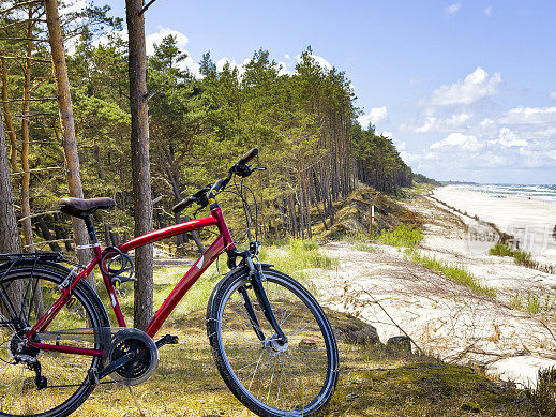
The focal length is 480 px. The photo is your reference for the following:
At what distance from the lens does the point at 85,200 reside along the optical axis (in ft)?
11.4

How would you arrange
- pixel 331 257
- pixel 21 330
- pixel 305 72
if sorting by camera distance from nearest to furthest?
1. pixel 21 330
2. pixel 331 257
3. pixel 305 72

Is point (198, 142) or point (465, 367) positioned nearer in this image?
point (465, 367)

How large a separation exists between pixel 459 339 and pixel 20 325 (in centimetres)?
610

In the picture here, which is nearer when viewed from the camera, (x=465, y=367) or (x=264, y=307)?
(x=264, y=307)

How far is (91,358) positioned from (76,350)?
0.40ft

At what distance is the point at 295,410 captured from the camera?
3422 mm

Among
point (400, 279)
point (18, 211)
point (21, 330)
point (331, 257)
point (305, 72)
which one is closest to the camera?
point (21, 330)

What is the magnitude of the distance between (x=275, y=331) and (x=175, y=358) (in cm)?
267

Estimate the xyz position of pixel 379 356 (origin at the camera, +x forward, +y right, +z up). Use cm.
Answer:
(554, 120, -174)

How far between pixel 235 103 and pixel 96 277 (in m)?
33.8

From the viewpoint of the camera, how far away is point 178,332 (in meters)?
8.08

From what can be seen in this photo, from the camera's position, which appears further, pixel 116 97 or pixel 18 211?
pixel 116 97

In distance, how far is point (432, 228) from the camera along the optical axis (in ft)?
139

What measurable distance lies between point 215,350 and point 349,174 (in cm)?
6363

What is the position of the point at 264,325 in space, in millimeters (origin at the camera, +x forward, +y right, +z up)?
(3552, -105, -881)

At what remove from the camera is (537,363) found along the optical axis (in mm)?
5199

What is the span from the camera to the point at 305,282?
10.7m

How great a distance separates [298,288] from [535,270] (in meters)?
15.2

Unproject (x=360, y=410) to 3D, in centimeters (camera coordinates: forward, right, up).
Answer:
(358, 63, -154)

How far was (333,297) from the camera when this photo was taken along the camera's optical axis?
383 inches

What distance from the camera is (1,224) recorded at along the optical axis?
311 inches

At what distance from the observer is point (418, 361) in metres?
5.17
